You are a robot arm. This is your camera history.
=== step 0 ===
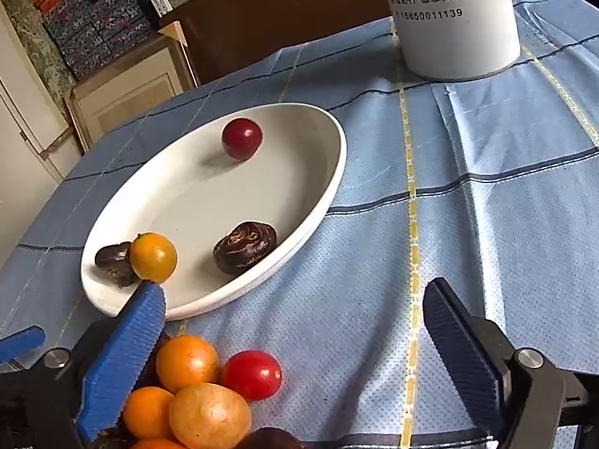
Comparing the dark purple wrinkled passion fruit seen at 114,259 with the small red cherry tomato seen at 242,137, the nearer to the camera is the dark purple wrinkled passion fruit.
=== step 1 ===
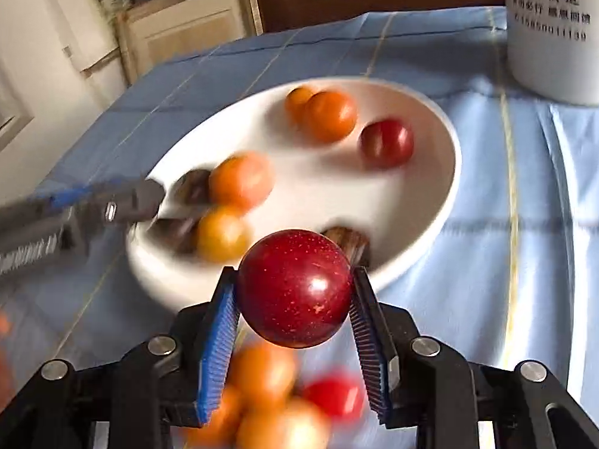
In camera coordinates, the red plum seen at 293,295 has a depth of 10.2 centimetres.
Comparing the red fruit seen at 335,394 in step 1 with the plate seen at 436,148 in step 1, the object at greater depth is the plate.
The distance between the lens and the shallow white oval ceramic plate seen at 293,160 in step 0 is 33.3 centimetres.
